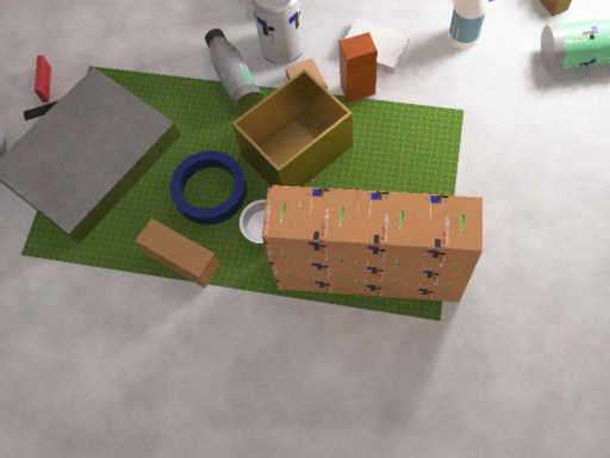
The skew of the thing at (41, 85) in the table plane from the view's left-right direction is 85 deg.
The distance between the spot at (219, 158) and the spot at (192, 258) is 16cm.
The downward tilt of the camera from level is 66 deg.
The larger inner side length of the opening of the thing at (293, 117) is 12cm.
